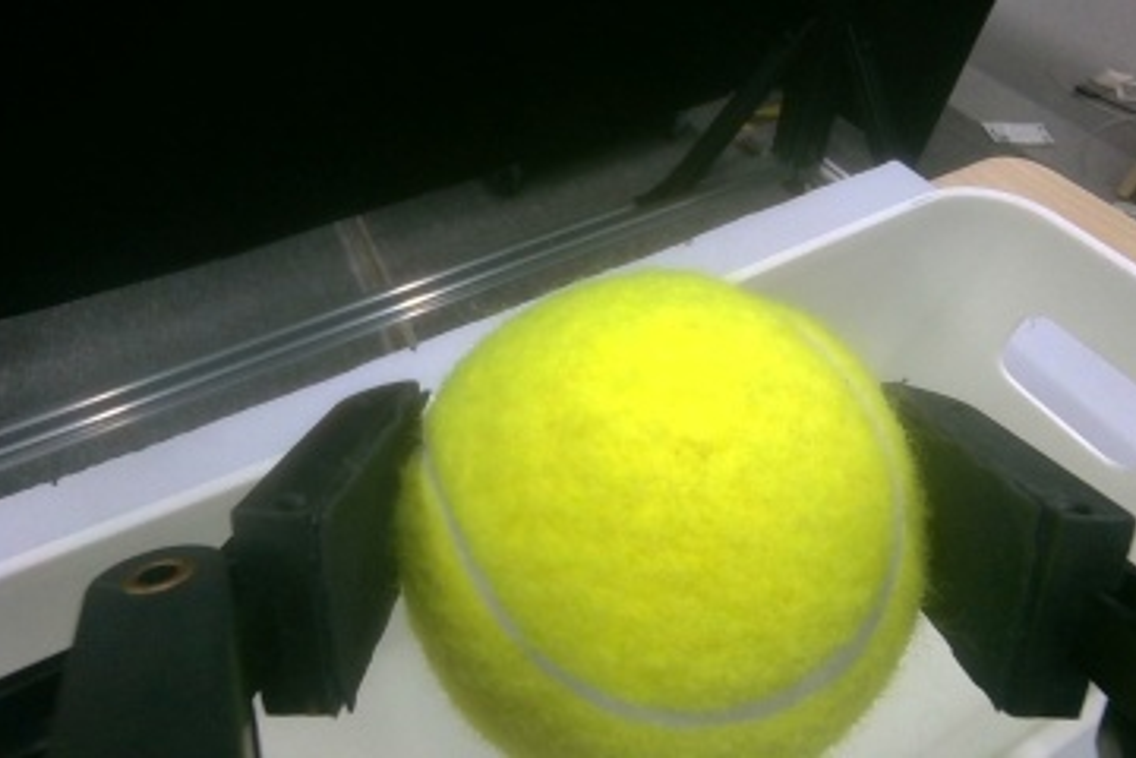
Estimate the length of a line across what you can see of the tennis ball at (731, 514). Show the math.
Actual size ≈ 6.1 cm
Edge pixels: (399, 514), (919, 514)
Size in pixels = 919 − 399 = 520 px
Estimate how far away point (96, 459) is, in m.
1.014
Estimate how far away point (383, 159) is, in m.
1.107
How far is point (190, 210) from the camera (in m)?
1.023
